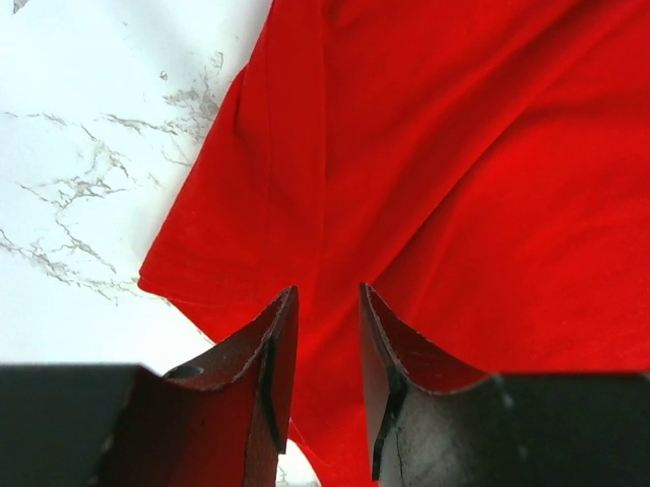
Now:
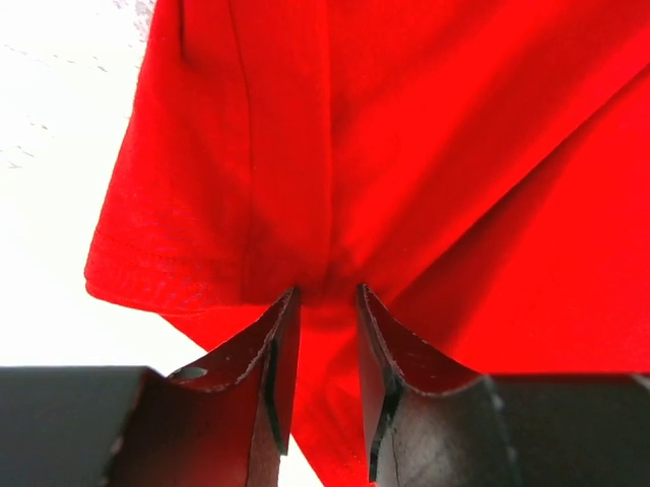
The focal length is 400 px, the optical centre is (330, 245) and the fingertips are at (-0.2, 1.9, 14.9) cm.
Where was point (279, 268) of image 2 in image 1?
[279, 274]
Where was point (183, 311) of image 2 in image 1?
[211, 303]
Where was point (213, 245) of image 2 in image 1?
[239, 253]
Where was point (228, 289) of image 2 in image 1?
[245, 289]
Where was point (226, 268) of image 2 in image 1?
[246, 271]
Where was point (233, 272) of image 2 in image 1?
[250, 275]
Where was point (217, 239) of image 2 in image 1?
[238, 250]
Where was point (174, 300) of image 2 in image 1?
[205, 294]
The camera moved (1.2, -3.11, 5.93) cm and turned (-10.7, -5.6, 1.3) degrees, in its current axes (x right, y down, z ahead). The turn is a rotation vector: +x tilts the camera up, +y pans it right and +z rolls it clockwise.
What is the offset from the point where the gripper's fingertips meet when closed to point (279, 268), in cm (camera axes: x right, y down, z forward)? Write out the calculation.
Match in image 1: (279, 274)
Lens distortion: small
Corrected for the turn = (279, 274) rotated by (10.7, 5.6, -1.3) degrees = (318, 200)
Parallax in y = 200 - 268 = -68 px
Pixels from centre = 200 - 245 = -45 px
Depth = (focal length * move down - pixels from centre * move ahead) / parallax = (400 * (-3.11) - (-45) * 5.93) / (-68) = (-1244 - (-266.85)) / (-68) = -977.15 / (-68) = 14.4 cm
Right of the camera = (x - centre x) * depth / focal length = (279 - 330) * 14.4 / 400 = -1.8 cm
Down from the camera = (y - centre y) * depth / focal length = (268 - 245) * 14.4 / 400 = 0.8 cm
From the fingertips = (right, down, depth) - fingertips = (-1.8, 0.8, 14.4) - (-0.2, 1.9, 14.9) = (-1.6, -1.1, -0.5) cm
Is that point where the fingertips would close? maybe
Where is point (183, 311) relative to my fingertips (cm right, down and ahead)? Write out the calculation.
Match in image 1: (211, 303)
Lens distortion: small
Corrected for the turn = (211, 303) rotated by (10.7, 5.6, -1.3) degrees = (254, 230)
Parallax in y = 230 - 311 = -81 px
Pixels from centre = 230 - 245 = -15 px
Depth = (focal length * move down - pixels from centre * move ahead) / parallax = (400 * (-3.11) - (-15) * 5.93) / (-81) = (-1244 - (-88.95)) / (-81) = -1155.05 / (-81) = 14.3 cm
Right of the camera = (x - centre x) * depth / focal length = (183 - 330) * 14.3 / 400 = -5.3 cm
Down from the camera = (y - centre y) * depth / focal length = (311 - 245) * 14.3 / 400 = 2.4 cm
From the fingertips = (right, down, depth) - fingertips = (-5.3, 2.4, 14.3) - (-0.2, 1.9, 14.9) = (-5.1, 0.5, -0.6) cm
Is that point where the fingertips would close? no
